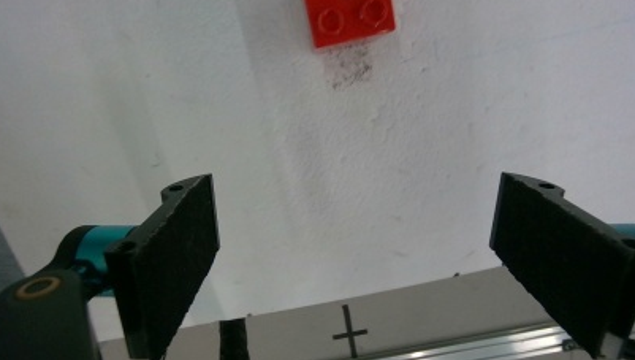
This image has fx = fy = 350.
Comparing pixel [406, 8] with pixel [357, 16], the object at greater depth is pixel [406, 8].
The camera depth at pixel [537, 176] is 7.5 inches.
The segment joining pixel [406, 8] and pixel [65, 78] has a length of 6.7 inches.
The distance from the camera to pixel [157, 233] is 2.8 inches.
From the viewpoint of this photo, pixel [387, 265] is 8.0 inches away.
Pixel [10, 138] is at a depth of 6.9 inches.
The estimated depth of pixel [65, 78] from the camera is 6.6 inches.
